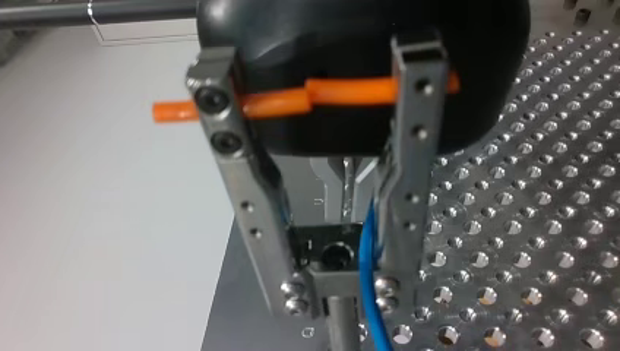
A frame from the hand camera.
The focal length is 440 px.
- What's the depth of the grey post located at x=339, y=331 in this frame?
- Roughly 9.9 cm.
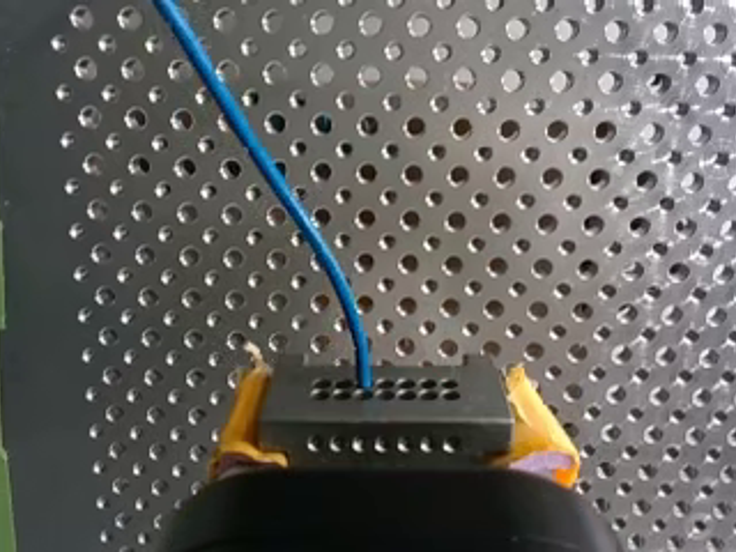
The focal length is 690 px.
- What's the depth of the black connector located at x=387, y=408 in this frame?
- Roughly 11.2 cm.
